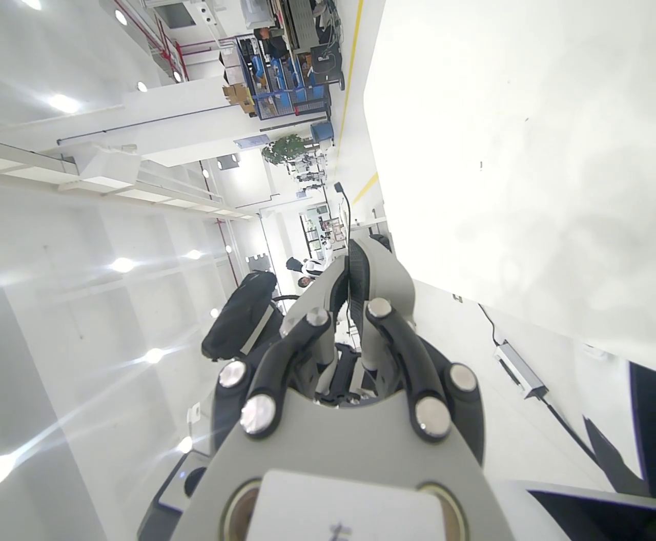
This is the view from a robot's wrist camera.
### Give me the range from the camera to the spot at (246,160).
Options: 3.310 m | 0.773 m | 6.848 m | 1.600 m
6.848 m

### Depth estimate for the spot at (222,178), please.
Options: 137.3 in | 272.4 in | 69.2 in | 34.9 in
272.4 in

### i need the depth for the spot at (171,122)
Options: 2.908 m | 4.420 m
4.420 m

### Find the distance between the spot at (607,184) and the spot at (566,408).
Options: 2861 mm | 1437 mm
1437 mm

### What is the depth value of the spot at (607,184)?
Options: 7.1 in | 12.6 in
7.1 in

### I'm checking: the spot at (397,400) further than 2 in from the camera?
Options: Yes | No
Yes

